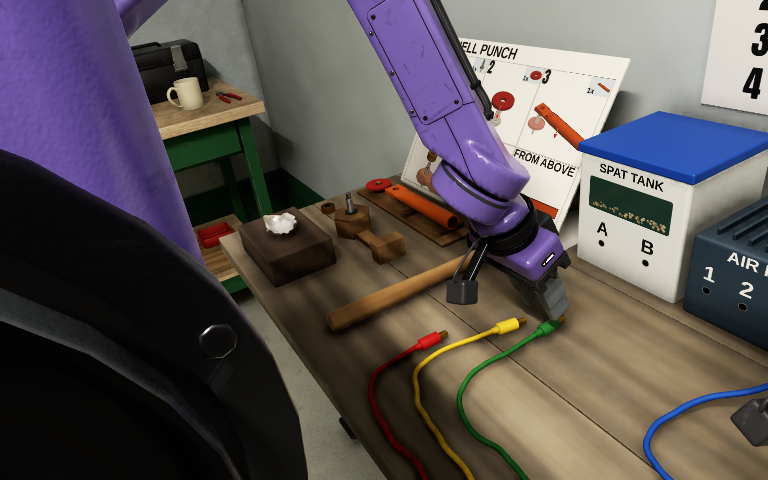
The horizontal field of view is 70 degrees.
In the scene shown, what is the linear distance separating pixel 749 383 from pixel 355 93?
1.34 m

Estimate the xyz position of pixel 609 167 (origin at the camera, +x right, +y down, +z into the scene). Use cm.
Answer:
(29.2, -9.4, 70.6)

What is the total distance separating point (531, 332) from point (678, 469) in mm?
227

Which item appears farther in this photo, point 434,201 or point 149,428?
point 434,201

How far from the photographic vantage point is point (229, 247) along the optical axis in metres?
1.00

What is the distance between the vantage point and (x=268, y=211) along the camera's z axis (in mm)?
2072

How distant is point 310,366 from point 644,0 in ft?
2.26

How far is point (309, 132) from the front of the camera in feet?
7.07

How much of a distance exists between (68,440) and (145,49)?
2262mm

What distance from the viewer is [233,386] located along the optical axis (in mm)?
68

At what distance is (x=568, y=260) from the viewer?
57.4 centimetres

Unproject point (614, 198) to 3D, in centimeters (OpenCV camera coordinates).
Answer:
(30.3, -5.4, 71.7)

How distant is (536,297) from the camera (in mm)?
674

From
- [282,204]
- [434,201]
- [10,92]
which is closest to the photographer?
[10,92]

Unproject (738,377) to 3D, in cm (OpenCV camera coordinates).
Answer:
(37.9, 14.7, 58.5)

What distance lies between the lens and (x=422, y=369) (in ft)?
2.16

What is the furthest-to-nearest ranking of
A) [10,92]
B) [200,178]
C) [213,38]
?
[200,178], [213,38], [10,92]

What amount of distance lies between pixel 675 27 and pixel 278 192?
2.17 metres

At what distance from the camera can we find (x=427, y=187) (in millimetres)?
1076

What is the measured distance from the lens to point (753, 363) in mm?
599

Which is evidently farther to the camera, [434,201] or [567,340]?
[434,201]

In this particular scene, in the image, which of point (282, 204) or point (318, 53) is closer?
point (318, 53)

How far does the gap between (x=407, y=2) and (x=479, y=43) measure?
0.59 meters
